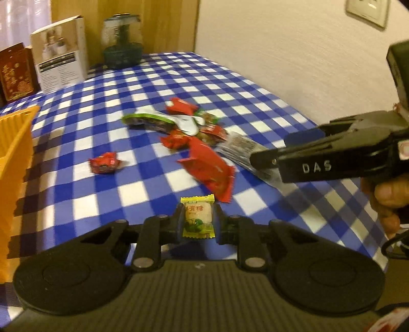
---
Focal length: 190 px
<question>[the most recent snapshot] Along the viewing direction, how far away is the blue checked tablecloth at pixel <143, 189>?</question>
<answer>7.7 in</answer>
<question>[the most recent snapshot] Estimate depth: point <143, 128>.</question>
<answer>10.8 in</answer>
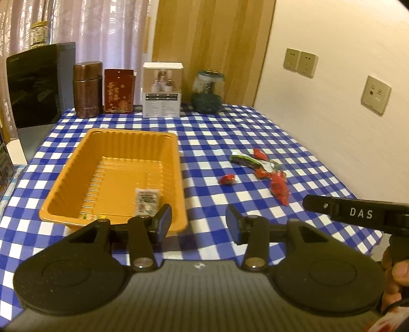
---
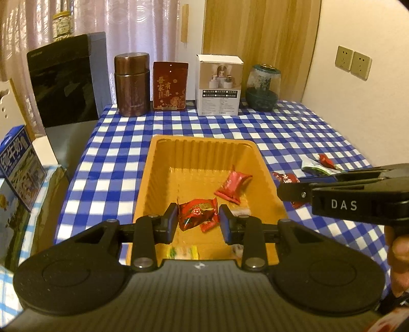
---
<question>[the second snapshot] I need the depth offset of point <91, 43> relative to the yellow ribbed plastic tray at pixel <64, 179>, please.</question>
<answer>33.9 in</answer>
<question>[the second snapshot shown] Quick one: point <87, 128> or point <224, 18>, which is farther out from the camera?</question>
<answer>point <224, 18></answer>
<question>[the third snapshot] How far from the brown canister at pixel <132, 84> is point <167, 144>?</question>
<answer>10.8 in</answer>
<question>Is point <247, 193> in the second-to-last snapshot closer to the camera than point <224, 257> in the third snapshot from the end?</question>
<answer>no</answer>
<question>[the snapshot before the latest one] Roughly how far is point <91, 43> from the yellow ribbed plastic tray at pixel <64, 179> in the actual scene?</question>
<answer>56.4 in</answer>
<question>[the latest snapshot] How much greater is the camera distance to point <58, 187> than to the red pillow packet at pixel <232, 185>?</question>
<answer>15.4 in</answer>
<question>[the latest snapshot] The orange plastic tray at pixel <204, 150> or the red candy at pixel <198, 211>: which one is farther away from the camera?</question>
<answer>the orange plastic tray</answer>
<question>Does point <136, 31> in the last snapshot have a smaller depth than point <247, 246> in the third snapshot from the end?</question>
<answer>no</answer>
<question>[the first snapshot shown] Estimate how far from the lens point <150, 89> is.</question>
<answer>14.8 in</answer>
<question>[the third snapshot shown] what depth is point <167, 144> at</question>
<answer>14.9 in</answer>
